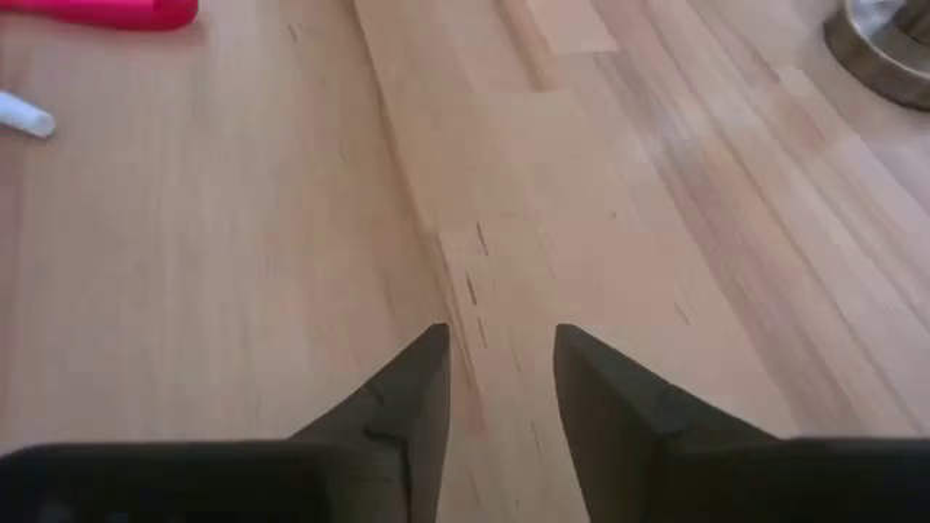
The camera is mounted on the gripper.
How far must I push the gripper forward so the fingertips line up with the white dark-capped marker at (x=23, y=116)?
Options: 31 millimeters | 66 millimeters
66 millimeters
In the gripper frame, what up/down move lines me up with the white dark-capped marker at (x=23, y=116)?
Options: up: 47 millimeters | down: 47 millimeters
up: 47 millimeters
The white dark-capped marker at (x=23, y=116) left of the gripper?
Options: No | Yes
Yes
